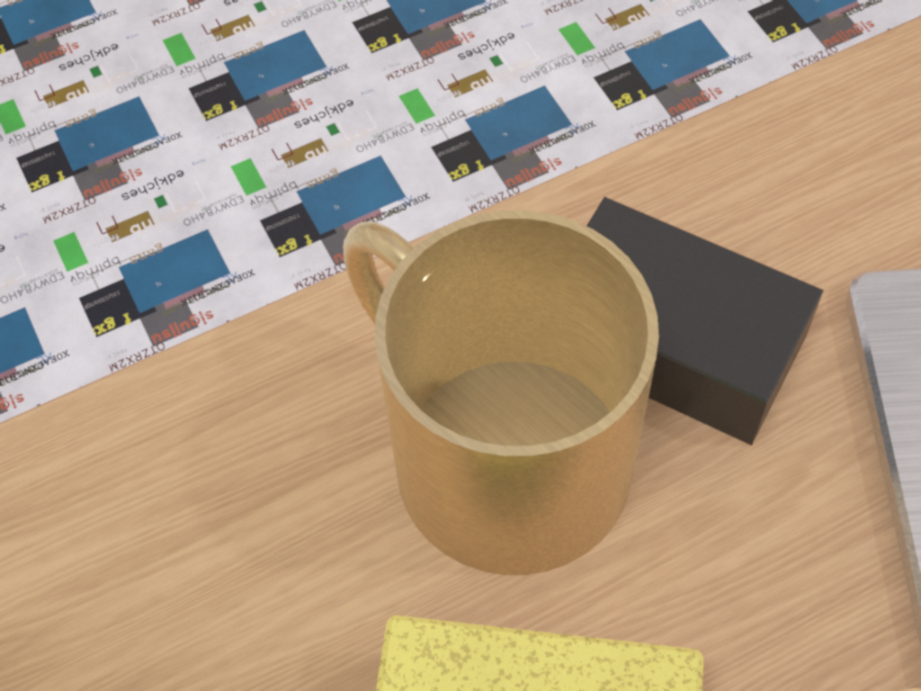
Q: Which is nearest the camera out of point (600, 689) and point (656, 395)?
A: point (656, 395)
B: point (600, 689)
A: B
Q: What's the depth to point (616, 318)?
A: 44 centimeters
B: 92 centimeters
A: A
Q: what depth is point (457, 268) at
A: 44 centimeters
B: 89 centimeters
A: A
